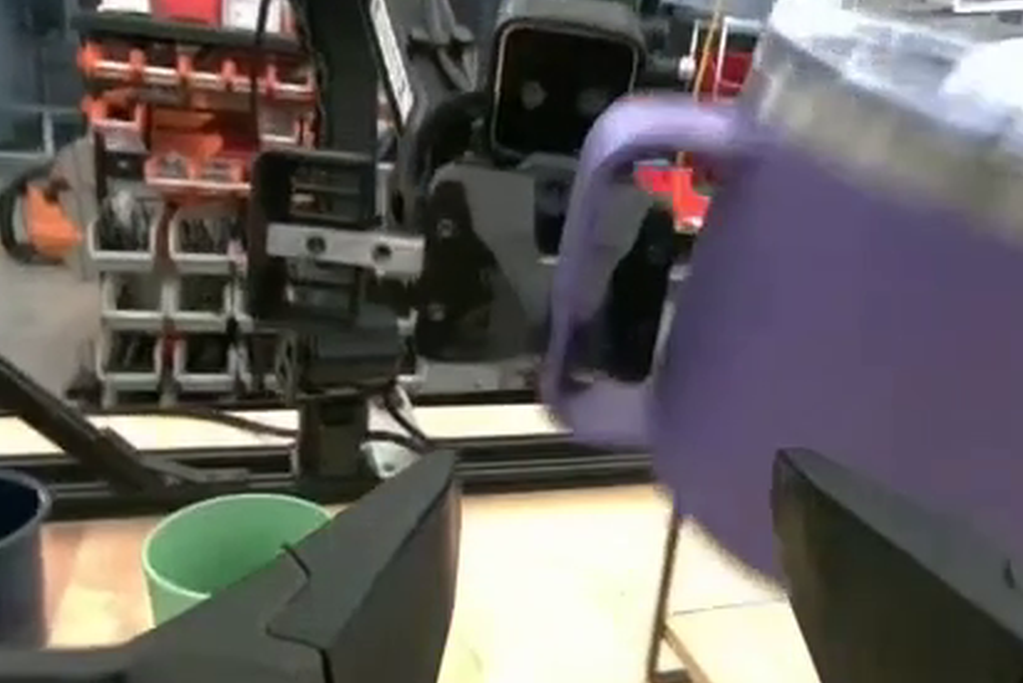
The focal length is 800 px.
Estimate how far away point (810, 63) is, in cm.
13.7
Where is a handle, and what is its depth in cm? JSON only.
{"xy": [646, 127], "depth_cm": 15.6}
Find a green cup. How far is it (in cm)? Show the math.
Location: (222, 537)
Edges: (148, 579), (294, 499)
Apparent span = sqrt((294 - 148)^2 + (579 - 499)^2) = 166 px
Real span ≈ 7.3 cm
Distance from the camera = focal length * real span / apparent span = 800 * 7.3 / 166 = 35.2 cm
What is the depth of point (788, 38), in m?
0.143
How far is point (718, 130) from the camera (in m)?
0.154
